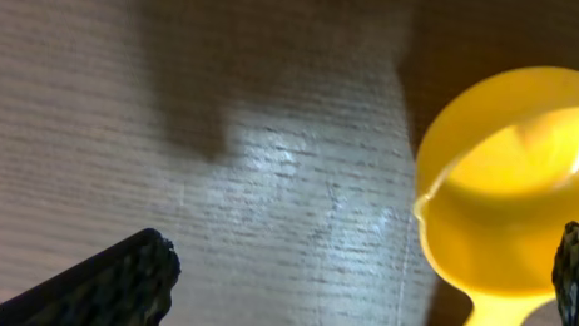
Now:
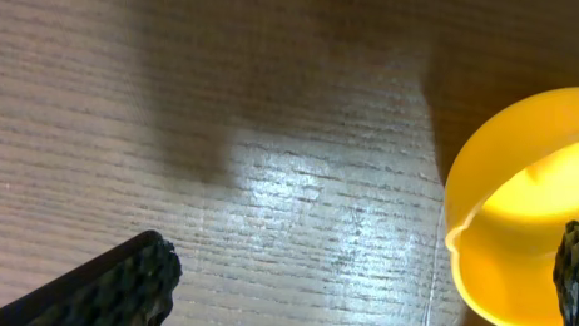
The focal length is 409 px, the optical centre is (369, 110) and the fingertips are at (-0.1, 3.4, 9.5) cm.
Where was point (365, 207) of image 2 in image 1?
[341, 182]
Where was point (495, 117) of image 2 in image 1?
[462, 95]
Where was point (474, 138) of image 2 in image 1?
[442, 114]
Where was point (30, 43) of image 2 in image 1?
[9, 18]
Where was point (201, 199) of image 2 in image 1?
[181, 175]
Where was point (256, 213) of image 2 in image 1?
[235, 188]
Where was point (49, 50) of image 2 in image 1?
[27, 26]
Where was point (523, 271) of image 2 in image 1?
[488, 242]
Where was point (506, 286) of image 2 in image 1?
[471, 254]
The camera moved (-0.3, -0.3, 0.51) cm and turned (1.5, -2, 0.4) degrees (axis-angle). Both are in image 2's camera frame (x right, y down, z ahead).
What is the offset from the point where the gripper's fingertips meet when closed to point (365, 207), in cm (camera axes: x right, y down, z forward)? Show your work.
In image 1: (341, 182)
Lens distortion: small
Without the rotation = (341, 182) rotated by (-1.5, 2, -0.4) degrees = (356, 193)
Shift in y = 193 − 207 = -14 px
Pixels from centre = 193 − 110 = 83 px
Depth = (focal length × move down − pixels from centre × move ahead) / shift = (409 × (-0.3) − 83 × 0.51) / (-14) = (-122.7 − 42.33) / (-14) = -165.03 / (-14) = 11.8 cm
Right of the camera = (x − centre x) × depth / focal length = (365 − 369) × 11.8 / 409 = -0.1 cm
Down from the camera = (y − centre y) × depth / focal length = (207 − 110) × 11.8 / 409 = 2.8 cm
Offset = (right, down, depth) − fingertips = (-0.1, 2.8, 11.8) − (-0.1, 3.4, 9.5) = (0.0, -0.6, 2.3) cm
Between the fingers? no
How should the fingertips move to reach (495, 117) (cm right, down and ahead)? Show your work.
In image 1: (462, 95)
Lens distortion: small
Without the rotation = (462, 95) rotated by (-1.5, 2, -0.4) degrees = (477, 105)
Shift in x = 477 − 495 = -18 px
Pixels from centre = 477 − 369 = 108 px
Depth = (focal length × move right − pixels from centre × move ahead) / shift = (409 × (-0.3) − 108 × 0.51) / (-18) = (-122.7 − 55.08) / (-18) = -177.78 / (-18) = 9.9 cm
Right of the camera = (x − centre x) × depth / focal length = (495 − 369) × 9.9 / 409 = 3.0 cm
Down from the camera = (y − centre y) × depth / focal length = (117 − 110) × 9.9 / 409 = 0.2 cm
Offset = (right, down, depth) − fingertips = (3.0, 0.2, 9.9) − (-0.1, 3.4, 9.5) = (3.1, -3.2, 0.4) cm
Between the fingers? no
